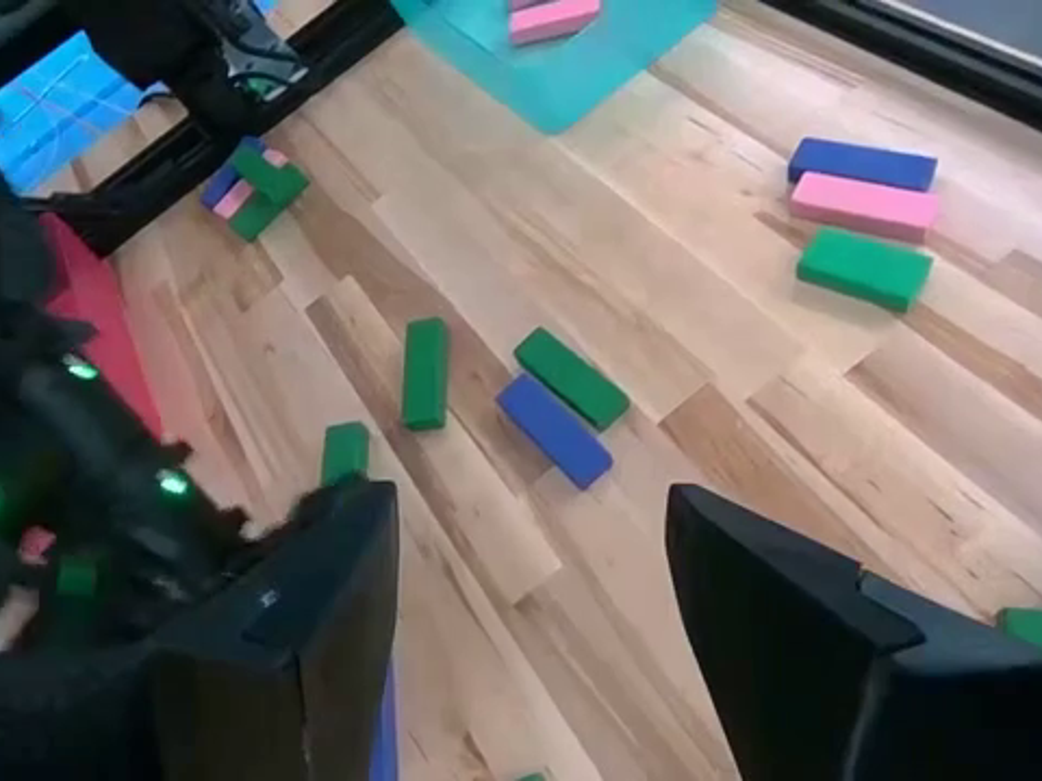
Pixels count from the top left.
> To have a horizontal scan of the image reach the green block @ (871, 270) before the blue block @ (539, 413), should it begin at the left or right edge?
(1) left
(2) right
2
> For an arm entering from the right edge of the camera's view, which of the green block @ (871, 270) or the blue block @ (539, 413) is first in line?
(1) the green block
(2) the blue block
1
